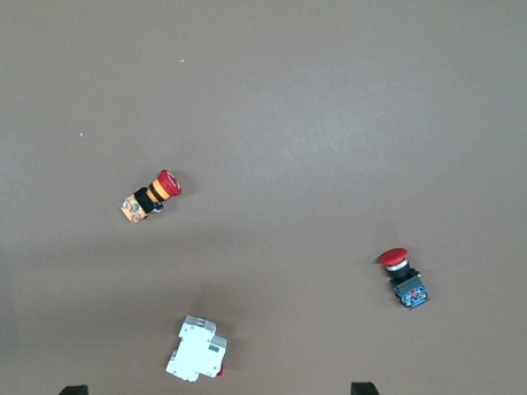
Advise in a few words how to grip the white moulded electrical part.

Grip gently across its flat sides.

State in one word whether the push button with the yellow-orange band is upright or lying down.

Lying

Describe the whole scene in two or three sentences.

Three small electrical parts lie spread out on a plain grey-brown surface. Two are push-button switches with red heads, one with a yellow-orange and black body and the other with a black and blue-grey body, and the third is a white circuit breaker. Two dark gripper tips show at the bottom edge.

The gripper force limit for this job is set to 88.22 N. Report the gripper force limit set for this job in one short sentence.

The gripper force limit is 88.22 N.

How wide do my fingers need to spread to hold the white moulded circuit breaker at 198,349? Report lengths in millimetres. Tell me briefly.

It measures about 64 millimeters.

